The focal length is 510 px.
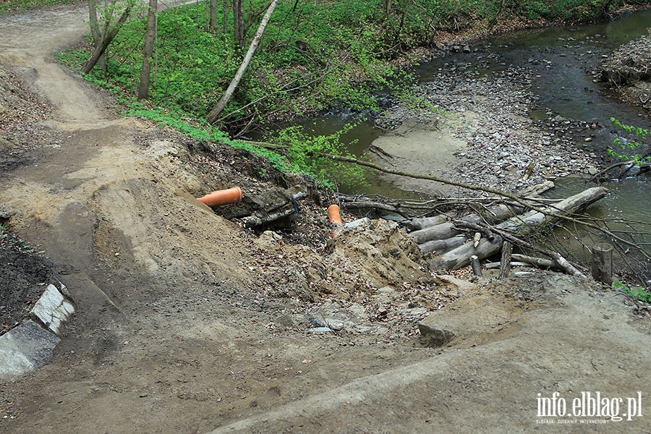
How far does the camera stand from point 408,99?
64.2 feet

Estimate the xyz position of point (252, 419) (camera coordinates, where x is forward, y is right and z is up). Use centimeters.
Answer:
(414, -59, -164)

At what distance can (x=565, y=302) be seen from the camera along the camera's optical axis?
582 centimetres

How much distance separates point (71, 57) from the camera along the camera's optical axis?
18844 millimetres

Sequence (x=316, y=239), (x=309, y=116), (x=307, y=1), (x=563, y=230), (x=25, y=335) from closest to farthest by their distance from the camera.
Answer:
(x=25, y=335) < (x=316, y=239) < (x=563, y=230) < (x=309, y=116) < (x=307, y=1)

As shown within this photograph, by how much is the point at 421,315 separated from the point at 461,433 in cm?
297

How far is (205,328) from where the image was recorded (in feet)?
21.5

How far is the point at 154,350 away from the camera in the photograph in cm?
596

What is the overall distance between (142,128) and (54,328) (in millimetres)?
7210

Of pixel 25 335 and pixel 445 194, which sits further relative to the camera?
pixel 445 194

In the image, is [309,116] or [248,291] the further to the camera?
[309,116]

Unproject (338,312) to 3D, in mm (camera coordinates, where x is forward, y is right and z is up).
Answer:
(7387, 183, -1384)

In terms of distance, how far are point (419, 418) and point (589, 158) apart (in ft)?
46.9

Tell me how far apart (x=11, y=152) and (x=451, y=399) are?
9.93m

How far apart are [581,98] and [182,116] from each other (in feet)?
50.7

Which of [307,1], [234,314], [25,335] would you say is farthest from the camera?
[307,1]

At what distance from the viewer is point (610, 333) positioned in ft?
16.9

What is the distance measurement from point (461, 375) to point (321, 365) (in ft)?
4.87

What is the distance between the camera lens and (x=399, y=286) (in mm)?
9125

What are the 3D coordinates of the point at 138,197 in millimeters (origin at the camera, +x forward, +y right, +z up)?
(9016, -3294, 350)

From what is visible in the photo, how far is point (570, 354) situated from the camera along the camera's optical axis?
4.81 metres

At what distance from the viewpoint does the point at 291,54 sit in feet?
77.2

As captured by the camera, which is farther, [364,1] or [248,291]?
[364,1]
